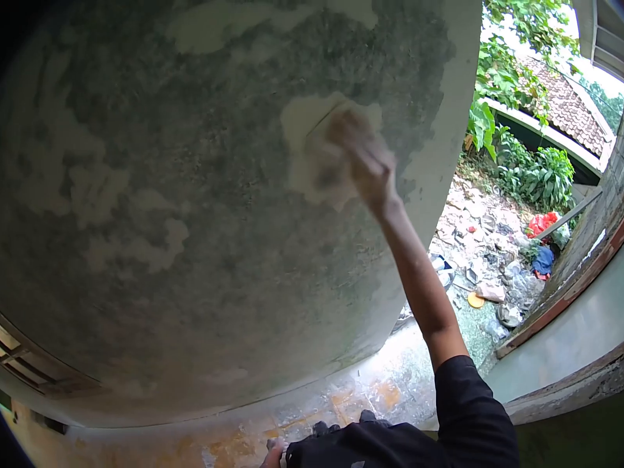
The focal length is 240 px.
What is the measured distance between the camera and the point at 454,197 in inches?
102.66

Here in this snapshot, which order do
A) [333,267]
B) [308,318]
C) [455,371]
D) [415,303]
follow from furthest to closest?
[308,318] → [333,267] → [415,303] → [455,371]

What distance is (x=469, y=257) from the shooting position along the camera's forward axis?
6.297 feet

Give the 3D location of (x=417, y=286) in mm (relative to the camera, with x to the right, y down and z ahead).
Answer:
(170, 84, 353)

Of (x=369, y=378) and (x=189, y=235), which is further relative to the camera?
(x=369, y=378)

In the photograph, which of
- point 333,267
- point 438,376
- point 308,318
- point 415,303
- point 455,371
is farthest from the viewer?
point 308,318

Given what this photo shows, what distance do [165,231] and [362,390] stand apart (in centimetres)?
143.4

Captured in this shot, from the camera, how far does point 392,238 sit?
1.200 feet

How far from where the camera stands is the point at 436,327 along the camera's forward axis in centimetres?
32.5

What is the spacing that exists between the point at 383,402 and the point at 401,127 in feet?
4.816

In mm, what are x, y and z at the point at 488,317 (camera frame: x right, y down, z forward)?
(1397, 654, 1433)

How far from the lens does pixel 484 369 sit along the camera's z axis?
1135mm

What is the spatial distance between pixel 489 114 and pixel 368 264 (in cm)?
395.9

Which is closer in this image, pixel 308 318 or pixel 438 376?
pixel 438 376

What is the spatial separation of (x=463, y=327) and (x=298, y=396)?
1298 millimetres

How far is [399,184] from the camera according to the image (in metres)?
0.447

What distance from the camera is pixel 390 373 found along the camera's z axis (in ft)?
4.217

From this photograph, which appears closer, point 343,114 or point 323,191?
point 343,114

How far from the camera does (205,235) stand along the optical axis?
348 millimetres

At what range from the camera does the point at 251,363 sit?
0.751 meters

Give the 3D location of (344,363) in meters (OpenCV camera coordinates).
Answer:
(0.181, 0.745, 1.234)

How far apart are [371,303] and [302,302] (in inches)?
11.81

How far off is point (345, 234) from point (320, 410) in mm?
1245
